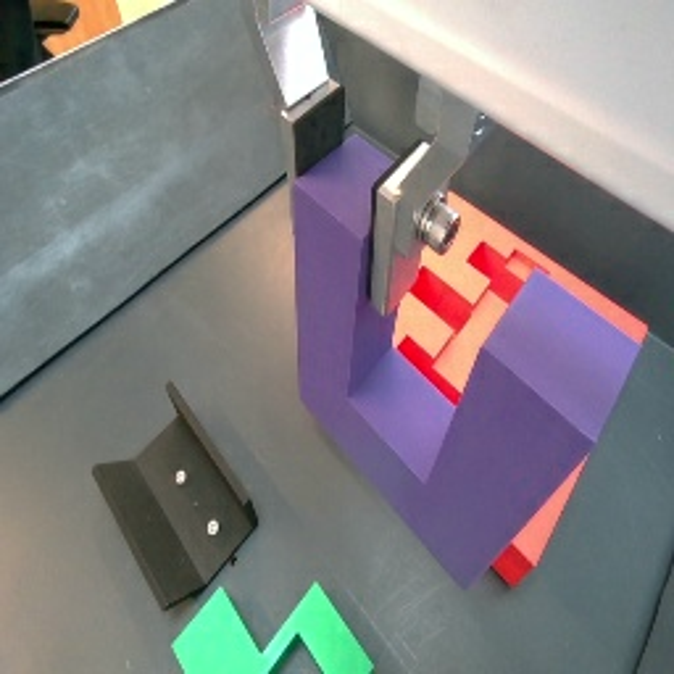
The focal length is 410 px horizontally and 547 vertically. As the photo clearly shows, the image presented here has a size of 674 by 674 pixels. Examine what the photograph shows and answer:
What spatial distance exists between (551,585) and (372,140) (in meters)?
0.498

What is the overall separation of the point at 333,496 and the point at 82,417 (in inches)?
10.42

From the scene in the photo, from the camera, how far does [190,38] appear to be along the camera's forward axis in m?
0.534

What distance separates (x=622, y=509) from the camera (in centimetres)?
36.7

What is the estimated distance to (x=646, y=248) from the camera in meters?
0.436

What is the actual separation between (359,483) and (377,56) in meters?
0.447

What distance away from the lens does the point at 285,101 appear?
0.391 feet

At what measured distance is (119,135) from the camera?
0.486 meters

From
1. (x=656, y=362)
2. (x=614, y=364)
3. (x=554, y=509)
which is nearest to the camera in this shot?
(x=614, y=364)

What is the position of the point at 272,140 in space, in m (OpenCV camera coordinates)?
(-0.081, -0.209, 0.582)

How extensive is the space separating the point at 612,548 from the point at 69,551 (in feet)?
1.552

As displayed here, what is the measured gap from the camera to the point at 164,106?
0.512 m

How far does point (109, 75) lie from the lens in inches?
18.93

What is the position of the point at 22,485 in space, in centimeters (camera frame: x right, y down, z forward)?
(-29.2, 10.6, 38.6)

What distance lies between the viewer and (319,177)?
130 millimetres

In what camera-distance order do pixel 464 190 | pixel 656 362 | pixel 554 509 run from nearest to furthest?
pixel 554 509 → pixel 656 362 → pixel 464 190

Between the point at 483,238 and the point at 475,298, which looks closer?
the point at 475,298

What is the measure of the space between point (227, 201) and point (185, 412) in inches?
10.25

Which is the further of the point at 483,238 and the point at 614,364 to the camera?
the point at 483,238

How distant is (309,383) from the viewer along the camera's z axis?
7.29 inches

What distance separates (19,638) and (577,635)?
0.446m

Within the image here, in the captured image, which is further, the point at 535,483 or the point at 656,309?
the point at 656,309

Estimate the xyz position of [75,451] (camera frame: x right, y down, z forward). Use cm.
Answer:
(-25.1, 8.5, 40.2)
